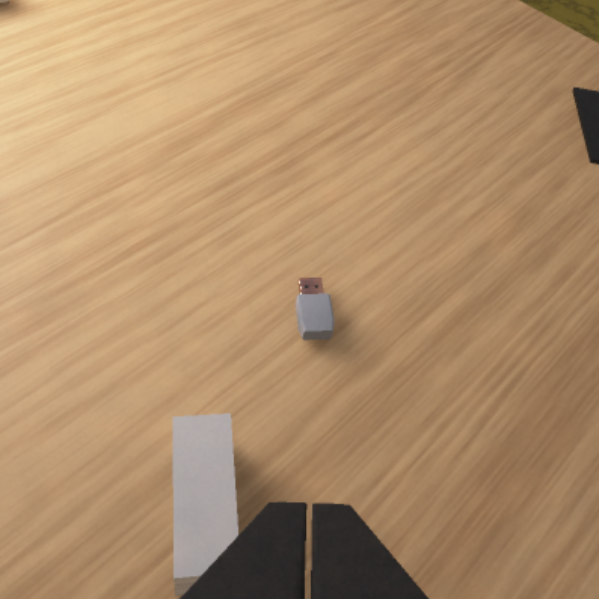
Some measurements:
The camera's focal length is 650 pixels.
Measured from the fingertips, the block near <202, 495> is 13.1 cm away.
Compared with the fingertips, the surface at <193, 385> sits off to the side by 5.5 cm left.
Measured against the claw, the surface at <11, 326> lies left.
The approach-axis offset between the TCP and the USB stick is 19.7 cm.
The gripper's remaining advance to be level with the surface at <193, 385> is 16.5 cm.
In the gripper's forward direction, the gap from the tips to the surface at <11, 326> measures 17.7 cm.
